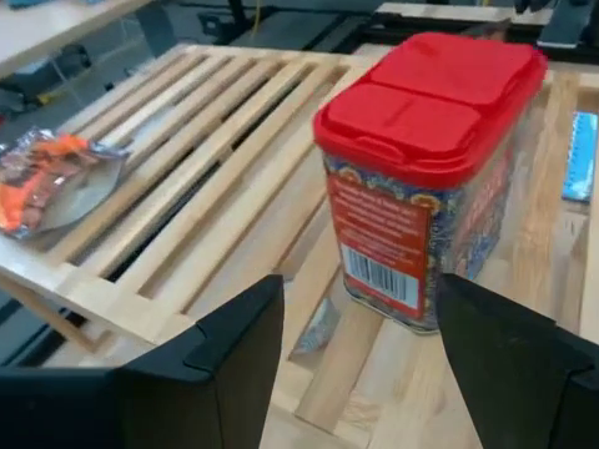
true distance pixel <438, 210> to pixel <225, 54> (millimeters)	320
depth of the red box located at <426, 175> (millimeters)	103
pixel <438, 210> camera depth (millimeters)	111
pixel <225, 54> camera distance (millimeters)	372
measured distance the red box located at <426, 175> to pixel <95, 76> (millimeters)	2987
